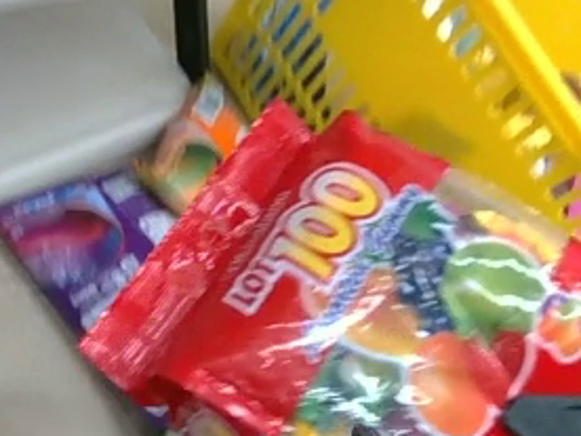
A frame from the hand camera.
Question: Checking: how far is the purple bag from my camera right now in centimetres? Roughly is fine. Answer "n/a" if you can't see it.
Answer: That's 49 centimeters.

